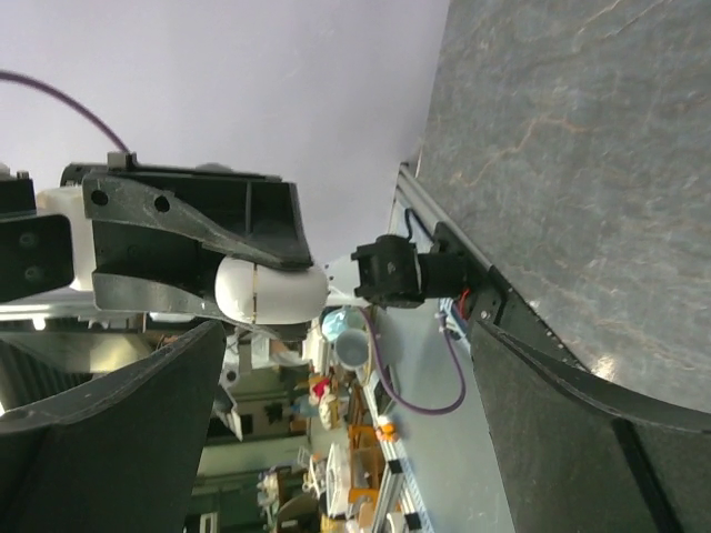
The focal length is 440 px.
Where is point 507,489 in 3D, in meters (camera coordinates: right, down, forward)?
(0.041, 0.060, 0.116)

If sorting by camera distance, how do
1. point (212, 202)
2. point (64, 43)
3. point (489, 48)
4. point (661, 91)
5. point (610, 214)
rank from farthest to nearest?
point (64, 43)
point (489, 48)
point (610, 214)
point (661, 91)
point (212, 202)

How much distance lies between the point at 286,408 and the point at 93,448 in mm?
5524

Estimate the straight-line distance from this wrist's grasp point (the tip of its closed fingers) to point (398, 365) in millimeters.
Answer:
744

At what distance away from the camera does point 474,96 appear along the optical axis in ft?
1.847

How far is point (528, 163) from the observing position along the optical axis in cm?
46.0

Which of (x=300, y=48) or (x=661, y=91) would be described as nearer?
(x=661, y=91)

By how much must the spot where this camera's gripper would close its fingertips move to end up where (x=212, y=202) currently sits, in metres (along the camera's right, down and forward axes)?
(-0.070, -0.054, 0.073)

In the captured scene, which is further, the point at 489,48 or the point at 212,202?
the point at 489,48

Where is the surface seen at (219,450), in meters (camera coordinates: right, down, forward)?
(-1.579, 2.159, 5.092)

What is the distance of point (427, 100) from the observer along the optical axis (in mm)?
770

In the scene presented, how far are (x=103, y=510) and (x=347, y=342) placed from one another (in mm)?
904

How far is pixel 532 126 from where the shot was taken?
1.479 ft

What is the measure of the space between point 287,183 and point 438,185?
0.485 meters

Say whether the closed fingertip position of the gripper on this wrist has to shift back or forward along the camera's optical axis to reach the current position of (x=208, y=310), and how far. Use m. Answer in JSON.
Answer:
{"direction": "forward", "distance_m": 0.052}

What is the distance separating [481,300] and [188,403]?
0.474m

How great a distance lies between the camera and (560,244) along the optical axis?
417 millimetres

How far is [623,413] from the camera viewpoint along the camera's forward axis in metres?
0.070

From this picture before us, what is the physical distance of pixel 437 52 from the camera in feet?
2.388

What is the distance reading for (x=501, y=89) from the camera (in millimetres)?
505

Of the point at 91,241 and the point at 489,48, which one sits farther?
the point at 489,48

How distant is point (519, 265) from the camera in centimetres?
48.0

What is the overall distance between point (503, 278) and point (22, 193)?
45.4 centimetres

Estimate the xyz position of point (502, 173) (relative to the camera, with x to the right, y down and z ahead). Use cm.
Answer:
(17.5, -10.9, 50.6)

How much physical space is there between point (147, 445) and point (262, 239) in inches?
4.16

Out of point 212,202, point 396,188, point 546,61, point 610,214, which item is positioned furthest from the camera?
point 396,188

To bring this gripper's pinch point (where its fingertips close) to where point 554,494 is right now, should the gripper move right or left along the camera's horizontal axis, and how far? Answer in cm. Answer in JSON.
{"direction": "right", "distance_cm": 4.3}
